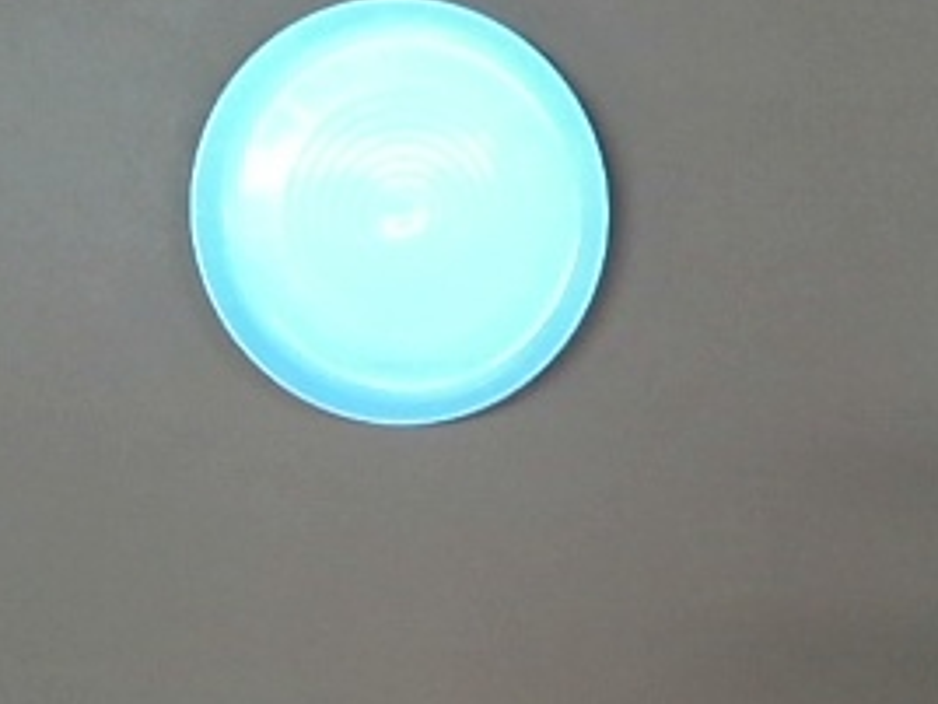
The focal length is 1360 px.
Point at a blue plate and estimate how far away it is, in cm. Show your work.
Pixel: (397, 173)
Edge pixels: (190, 210), (607, 210)
Span in pixels = 607 - 190 = 417 px
Actual span ≈ 18.6 cm
Distance from the camera = focal length * actual span / span in pixels = 1360 * 18.6 / 417 = 60.7 cm
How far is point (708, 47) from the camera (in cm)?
59.9
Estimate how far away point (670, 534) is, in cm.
63.7
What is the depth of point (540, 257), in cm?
61.0
